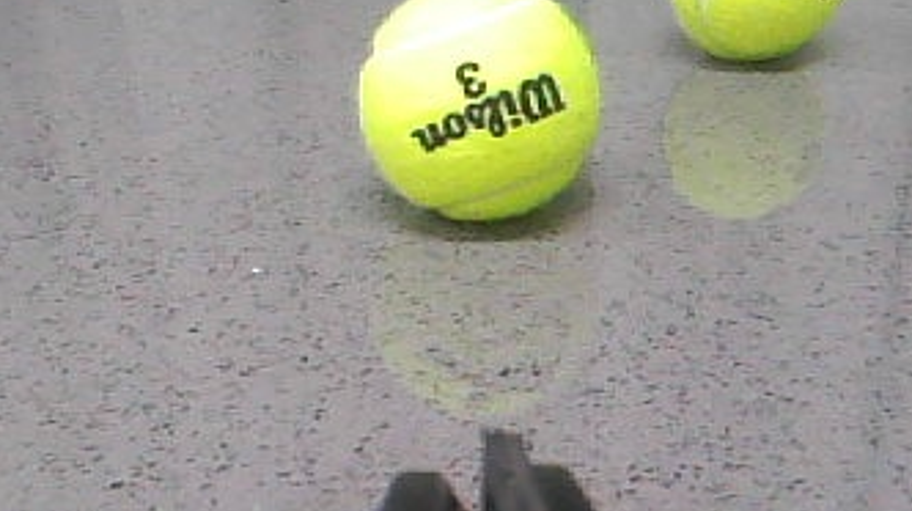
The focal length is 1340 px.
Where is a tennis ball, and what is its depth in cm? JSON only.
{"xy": [482, 81], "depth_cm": 35.3}
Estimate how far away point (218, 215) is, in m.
0.403
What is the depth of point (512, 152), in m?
0.359
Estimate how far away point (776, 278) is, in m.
0.352
